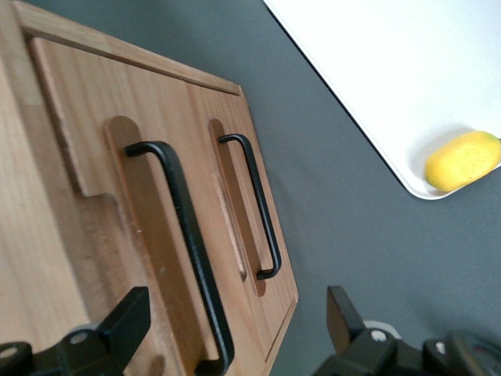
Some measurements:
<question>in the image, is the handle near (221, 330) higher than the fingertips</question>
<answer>Nope.</answer>
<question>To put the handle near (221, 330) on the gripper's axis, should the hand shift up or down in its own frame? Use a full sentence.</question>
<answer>In the end effector's frame, the vertical direction toward the handle near (221, 330) is down.</answer>
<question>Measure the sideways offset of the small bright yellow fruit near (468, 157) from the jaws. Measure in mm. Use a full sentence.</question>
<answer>The TCP must translate sideways to align with the small bright yellow fruit near (468, 157), by 244 mm to the right.</answer>
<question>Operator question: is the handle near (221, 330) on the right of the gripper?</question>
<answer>nope</answer>
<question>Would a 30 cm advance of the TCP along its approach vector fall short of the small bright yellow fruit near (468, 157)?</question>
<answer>nope</answer>
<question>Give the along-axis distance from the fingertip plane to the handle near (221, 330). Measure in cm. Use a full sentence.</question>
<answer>Projected onto the approach axis, the distance from the fingertips to the handle near (221, 330) comes to 4.3 cm.</answer>
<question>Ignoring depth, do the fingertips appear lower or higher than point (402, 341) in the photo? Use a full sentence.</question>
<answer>The fingertips are higher in the photo.</answer>
